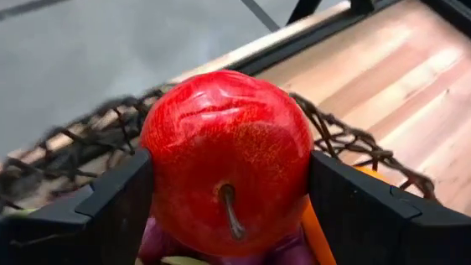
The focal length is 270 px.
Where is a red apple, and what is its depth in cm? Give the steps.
Location: (226, 138)
Edge pixels: (151, 153), (307, 174)
Apparent size = sqrt((307 - 151)^2 + (174 - 153)^2) = 157 px
Real size ≈ 5.8 cm
Depth = focal length * real size / apparent size = 270 * 5.8 / 157 = 10.0 cm
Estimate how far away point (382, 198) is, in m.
0.067
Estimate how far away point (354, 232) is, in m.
0.076
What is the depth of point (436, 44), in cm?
39.9
